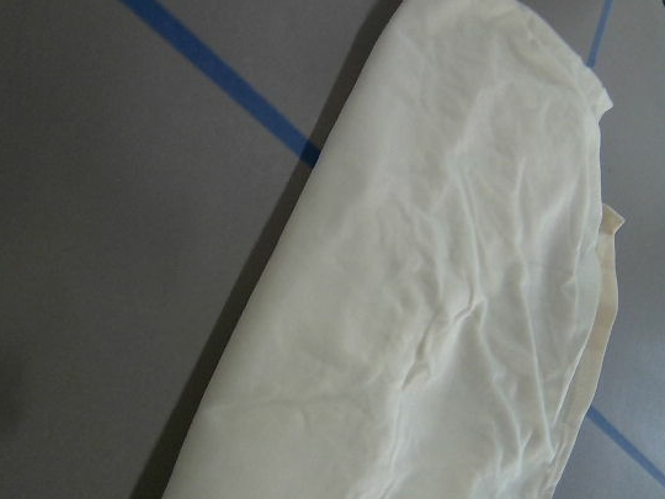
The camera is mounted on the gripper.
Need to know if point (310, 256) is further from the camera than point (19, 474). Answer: yep
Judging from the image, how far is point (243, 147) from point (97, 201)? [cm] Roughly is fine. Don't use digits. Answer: six centimetres
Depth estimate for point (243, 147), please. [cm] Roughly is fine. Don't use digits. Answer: twenty-three centimetres
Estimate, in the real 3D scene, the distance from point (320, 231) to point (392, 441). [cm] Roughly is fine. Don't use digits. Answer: ten centimetres
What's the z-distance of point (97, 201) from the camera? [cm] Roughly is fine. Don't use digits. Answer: nineteen centimetres
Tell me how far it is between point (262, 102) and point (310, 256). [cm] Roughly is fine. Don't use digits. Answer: seven centimetres
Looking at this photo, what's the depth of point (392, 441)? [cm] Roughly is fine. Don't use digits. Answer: twenty-five centimetres
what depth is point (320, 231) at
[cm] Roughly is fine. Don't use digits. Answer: twenty-four centimetres
